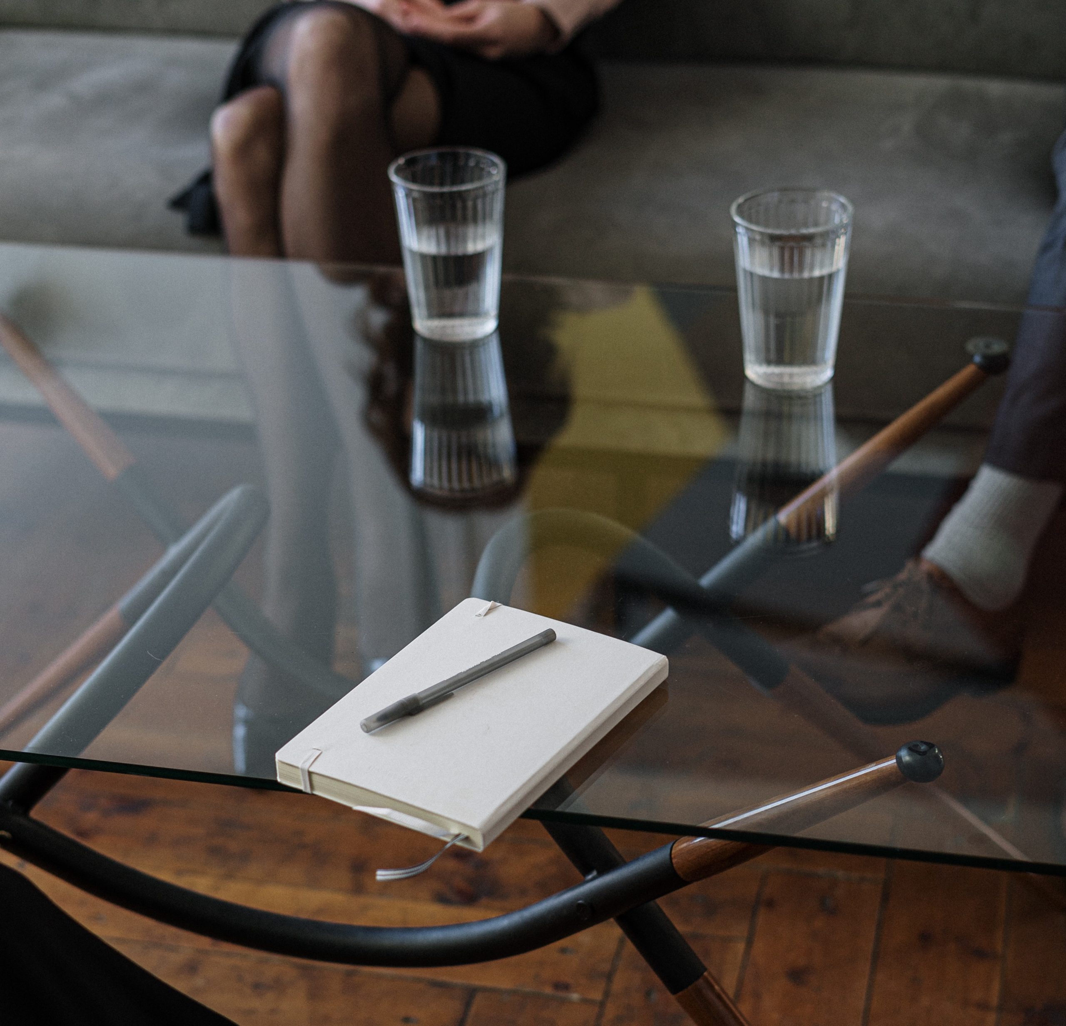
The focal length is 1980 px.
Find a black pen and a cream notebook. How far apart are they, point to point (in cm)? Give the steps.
Black pen: pixel (453, 683), depth ≈ 120.0 cm
Cream notebook: pixel (474, 723), depth ≈ 117.0 cm
Gap across the image ≈ 2.5 cm
Depth gap = 120.0 - 117.0 = 3.0 cm
Distance = √(gap across the image² + depth gap²) = √(2.5² + 3.0²) = 3.9 cm
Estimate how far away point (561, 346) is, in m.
1.774
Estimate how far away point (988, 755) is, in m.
1.211
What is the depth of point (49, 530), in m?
1.560
